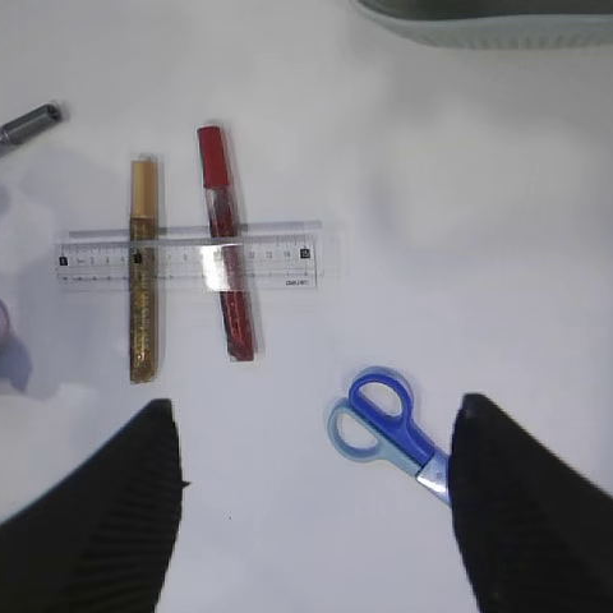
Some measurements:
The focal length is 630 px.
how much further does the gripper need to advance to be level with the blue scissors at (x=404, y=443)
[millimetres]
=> Looking down the gripper's axis, the fingertips are behind the blue scissors at (x=404, y=443) by 165 millimetres.
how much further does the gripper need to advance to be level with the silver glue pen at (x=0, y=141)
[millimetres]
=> Looking down the gripper's axis, the fingertips are behind the silver glue pen at (x=0, y=141) by 288 millimetres.
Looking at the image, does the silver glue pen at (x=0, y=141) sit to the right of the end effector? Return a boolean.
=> False
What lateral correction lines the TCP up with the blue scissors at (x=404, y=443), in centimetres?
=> Relative to the jaws, the side-to-side position of the blue scissors at (x=404, y=443) is 5.2 centimetres right.
